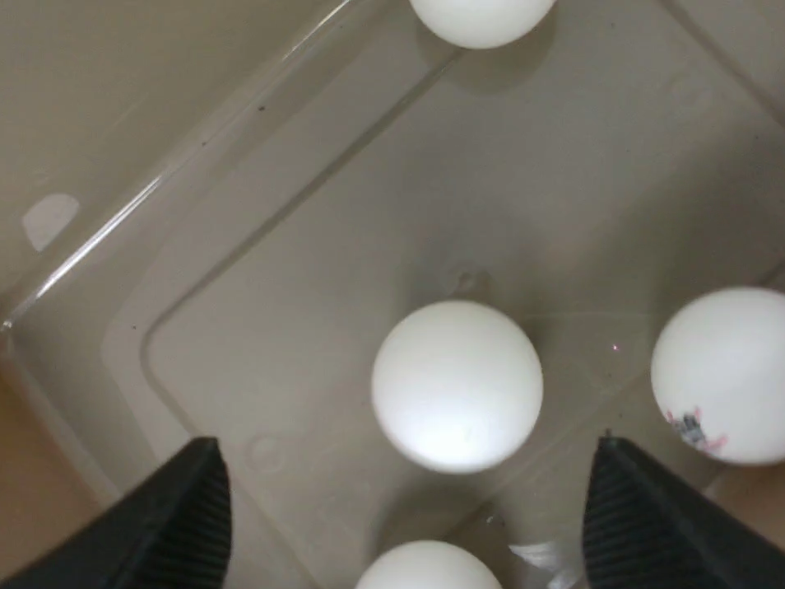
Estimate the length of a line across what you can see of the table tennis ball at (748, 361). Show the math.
Real size ≈ 3.7 cm
Edges: (748, 288), (748, 464)
Size in the image = 464 - 288 = 176 px
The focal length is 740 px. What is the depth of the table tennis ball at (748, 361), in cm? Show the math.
Distance = focal length × real size / size in the image = 740 × 3.7 / 176 = 15.6 cm
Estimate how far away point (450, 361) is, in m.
0.167
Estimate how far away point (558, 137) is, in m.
0.194
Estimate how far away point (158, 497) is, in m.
0.094
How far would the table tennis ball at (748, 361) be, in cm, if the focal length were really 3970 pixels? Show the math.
Distance = focal length × real size / size in the image = 3970 × 3.7 / 176 = 83.5 cm
